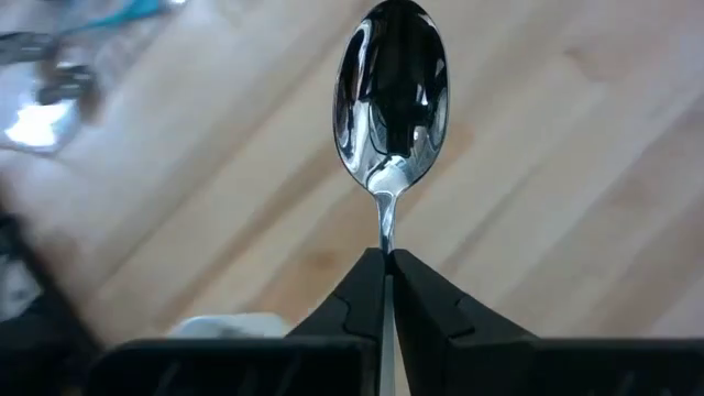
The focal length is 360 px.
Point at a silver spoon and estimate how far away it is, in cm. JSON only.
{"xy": [389, 122], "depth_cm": 10.8}
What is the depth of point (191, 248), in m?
0.288
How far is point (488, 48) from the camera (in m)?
0.280
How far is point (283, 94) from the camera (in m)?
0.296
